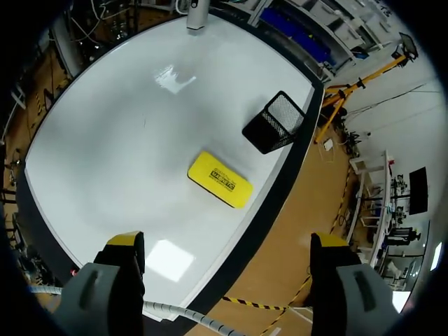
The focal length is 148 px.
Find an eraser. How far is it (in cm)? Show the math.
Location: (220, 179)
Edges: (193, 161), (248, 199)
Size in pixels = √((248 - 193)² + (199 - 161)²) = 67 px
Physical size ≈ 11.3 cm
Depth = focal length × physical size / size in pixels = 148 × 11.3 / 67 = 25.0 cm
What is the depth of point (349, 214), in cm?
163.2
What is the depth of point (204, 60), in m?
0.300
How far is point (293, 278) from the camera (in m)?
1.164
